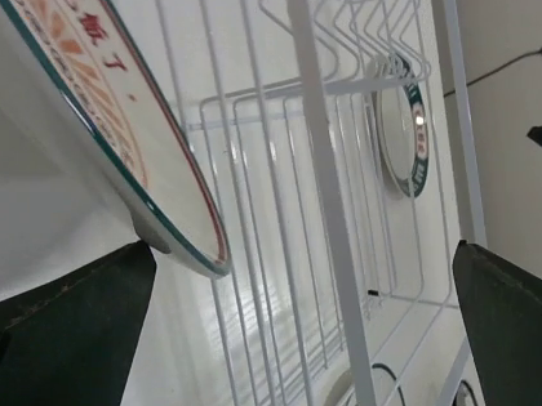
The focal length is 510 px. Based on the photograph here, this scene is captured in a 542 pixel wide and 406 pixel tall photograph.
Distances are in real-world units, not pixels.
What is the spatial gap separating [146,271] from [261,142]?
0.231 m

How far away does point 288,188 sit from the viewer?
1.311 feet

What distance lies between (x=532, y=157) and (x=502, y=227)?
15.9cm

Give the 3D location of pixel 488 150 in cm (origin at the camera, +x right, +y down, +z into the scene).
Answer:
(46.1, -11.2, 102.7)

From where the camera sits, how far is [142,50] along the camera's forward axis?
0.928 ft

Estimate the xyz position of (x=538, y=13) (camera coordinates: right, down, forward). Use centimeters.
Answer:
(53.0, -37.7, 94.1)

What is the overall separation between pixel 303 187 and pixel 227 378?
0.165 meters

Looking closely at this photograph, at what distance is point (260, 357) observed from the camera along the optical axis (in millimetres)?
352

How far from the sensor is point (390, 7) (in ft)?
2.125

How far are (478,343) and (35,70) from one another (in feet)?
0.391

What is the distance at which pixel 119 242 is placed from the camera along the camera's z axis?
261mm

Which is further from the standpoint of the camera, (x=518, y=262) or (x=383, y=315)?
(x=518, y=262)

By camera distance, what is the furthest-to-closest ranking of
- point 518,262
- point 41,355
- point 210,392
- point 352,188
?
point 518,262 → point 352,188 → point 210,392 → point 41,355

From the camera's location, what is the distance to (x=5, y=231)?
0.215 m

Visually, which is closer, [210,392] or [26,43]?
[26,43]

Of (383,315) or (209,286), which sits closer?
(209,286)

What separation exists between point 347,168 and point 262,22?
0.566 ft

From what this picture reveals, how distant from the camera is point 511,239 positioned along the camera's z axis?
3.352 feet

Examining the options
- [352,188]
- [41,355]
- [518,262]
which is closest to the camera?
[41,355]

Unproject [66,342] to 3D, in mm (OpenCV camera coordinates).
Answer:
(-40, 28, 106)

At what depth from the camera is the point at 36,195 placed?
0.745 ft

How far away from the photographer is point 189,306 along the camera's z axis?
0.299 meters

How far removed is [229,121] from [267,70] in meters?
0.072
